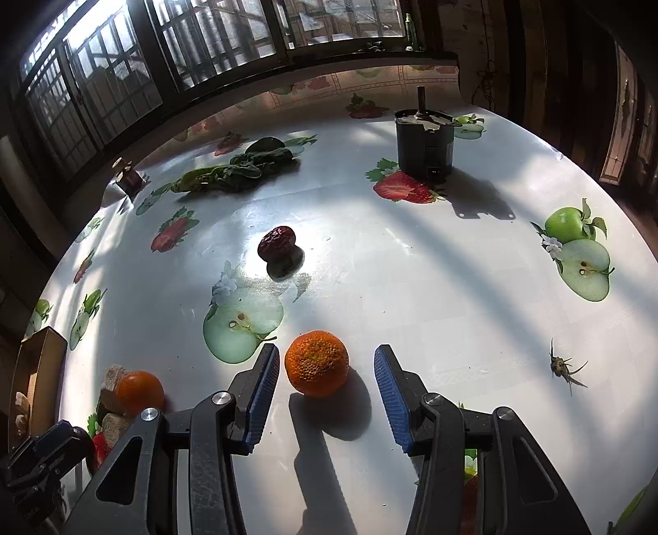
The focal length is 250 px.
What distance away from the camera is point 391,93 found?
358 millimetres

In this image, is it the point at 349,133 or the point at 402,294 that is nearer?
the point at 402,294

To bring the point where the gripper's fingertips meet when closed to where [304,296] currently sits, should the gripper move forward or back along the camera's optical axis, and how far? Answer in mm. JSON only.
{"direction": "forward", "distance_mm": 33}

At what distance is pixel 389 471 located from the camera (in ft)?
0.30

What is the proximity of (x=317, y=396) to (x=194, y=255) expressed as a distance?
17.9 cm

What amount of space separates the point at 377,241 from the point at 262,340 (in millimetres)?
104

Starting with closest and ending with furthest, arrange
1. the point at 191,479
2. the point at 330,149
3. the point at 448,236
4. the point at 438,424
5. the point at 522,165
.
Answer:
the point at 191,479 → the point at 438,424 → the point at 448,236 → the point at 522,165 → the point at 330,149

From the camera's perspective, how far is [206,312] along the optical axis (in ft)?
0.56

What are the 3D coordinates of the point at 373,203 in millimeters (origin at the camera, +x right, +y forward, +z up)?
(42, 206, 69)

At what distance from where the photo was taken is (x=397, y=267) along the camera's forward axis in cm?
16.1

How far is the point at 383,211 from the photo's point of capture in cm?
19.7

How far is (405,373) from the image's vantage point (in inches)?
3.70

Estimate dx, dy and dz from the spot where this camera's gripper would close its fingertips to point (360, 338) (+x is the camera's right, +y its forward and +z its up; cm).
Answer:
(1.8, 0.7, 0.6)

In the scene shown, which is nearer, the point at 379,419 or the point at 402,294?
the point at 379,419

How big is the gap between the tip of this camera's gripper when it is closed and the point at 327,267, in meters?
0.07

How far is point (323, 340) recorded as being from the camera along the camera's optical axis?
0.11 metres

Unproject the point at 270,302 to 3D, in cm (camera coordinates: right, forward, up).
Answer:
(-3.6, 16.5, -1.2)

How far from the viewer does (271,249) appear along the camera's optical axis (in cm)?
17.7

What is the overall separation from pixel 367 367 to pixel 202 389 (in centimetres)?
10.2

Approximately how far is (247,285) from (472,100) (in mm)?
1334

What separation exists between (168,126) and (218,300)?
4.177 feet

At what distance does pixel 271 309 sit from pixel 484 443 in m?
0.14

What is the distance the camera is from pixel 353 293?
156 mm

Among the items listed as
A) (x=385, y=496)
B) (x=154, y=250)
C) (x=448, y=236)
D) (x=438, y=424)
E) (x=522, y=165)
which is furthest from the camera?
(x=154, y=250)

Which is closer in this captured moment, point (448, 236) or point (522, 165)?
point (448, 236)

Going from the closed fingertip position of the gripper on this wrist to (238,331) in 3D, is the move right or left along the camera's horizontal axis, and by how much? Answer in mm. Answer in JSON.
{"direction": "left", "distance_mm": 57}

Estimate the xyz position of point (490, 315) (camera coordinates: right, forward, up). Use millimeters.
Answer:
(98, 125, -19)
